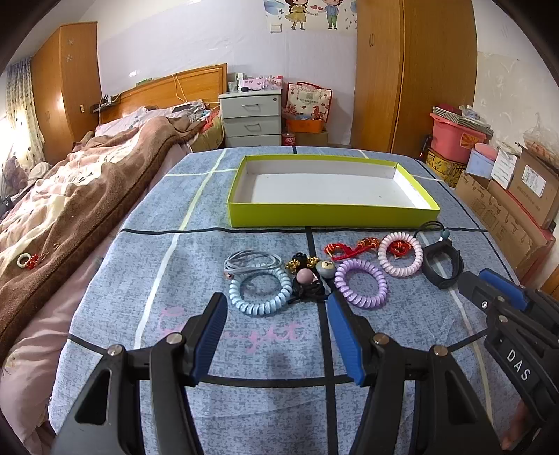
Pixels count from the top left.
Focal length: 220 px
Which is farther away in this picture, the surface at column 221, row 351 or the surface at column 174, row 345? the surface at column 221, row 351
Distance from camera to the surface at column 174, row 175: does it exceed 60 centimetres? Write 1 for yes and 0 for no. 0
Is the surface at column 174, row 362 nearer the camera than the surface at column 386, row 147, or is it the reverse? the surface at column 174, row 362
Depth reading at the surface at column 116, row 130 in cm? about 121.5 centimetres
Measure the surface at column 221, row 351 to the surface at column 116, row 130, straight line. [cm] about 193.1 centimetres
